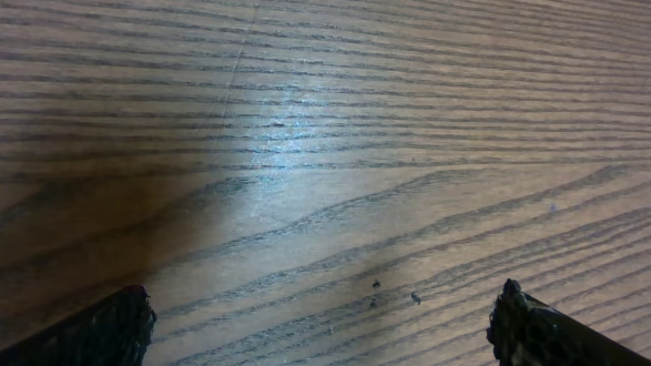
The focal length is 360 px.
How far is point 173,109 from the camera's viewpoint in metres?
0.11

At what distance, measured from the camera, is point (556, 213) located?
164mm

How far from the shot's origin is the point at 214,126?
118mm

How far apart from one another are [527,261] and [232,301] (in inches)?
5.00

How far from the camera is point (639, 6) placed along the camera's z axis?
179 millimetres

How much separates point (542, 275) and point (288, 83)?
140mm

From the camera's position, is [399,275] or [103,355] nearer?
[103,355]

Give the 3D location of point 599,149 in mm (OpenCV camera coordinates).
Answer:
(133, -17, 172)

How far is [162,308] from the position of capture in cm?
11.4

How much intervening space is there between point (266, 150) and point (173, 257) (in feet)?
0.15

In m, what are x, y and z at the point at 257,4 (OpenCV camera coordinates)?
(-0.023, -0.060, 0.121)

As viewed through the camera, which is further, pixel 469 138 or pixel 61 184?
pixel 469 138

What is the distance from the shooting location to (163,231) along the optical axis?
113 mm

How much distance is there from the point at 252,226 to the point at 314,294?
3.3 centimetres

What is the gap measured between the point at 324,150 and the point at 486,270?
87 millimetres

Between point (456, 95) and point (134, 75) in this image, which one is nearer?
point (134, 75)

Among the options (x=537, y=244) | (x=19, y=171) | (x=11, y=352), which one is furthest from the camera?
(x=537, y=244)

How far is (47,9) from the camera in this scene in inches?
4.06

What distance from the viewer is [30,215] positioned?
103 millimetres

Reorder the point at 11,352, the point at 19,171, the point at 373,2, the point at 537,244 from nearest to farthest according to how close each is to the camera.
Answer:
the point at 11,352 < the point at 19,171 < the point at 373,2 < the point at 537,244

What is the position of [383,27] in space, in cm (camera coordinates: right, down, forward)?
(2.2, -5.9, 13.6)

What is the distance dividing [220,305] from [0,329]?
5.9cm

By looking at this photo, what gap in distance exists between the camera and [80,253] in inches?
4.20
